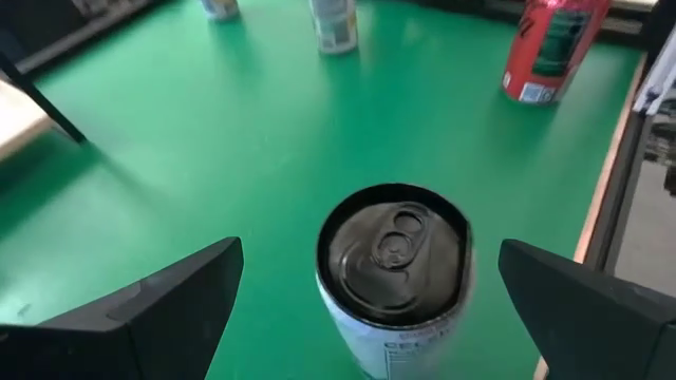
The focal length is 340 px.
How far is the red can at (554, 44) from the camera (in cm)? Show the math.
Actual size ≈ 6.2 cm
Edges: (518, 28), (582, 58)
Size in the image = √((582 − 518)² + (58 − 28)²) = 71 px
Distance from the camera = focal length × actual size / size in the image = 340 × 6.2 / 71 = 29.7 cm
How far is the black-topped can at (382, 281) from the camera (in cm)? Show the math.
Actual size ≈ 5.0 cm
Edges: (318, 281), (471, 281)
Size in the image = 471 − 318 = 153 px
Distance from the camera = focal length × actual size / size in the image = 340 × 5.0 / 153 = 11.1 cm
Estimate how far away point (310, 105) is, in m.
0.411
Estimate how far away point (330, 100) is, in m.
0.409
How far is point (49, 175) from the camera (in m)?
0.384
